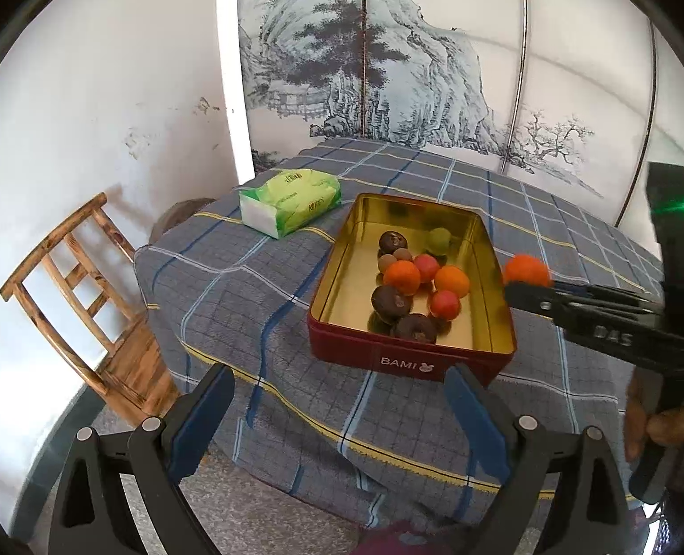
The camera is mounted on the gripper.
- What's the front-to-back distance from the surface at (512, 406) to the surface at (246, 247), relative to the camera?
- Around 163 mm
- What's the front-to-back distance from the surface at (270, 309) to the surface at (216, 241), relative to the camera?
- Around 114 mm
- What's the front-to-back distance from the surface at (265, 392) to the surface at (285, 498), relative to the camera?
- Around 344 mm
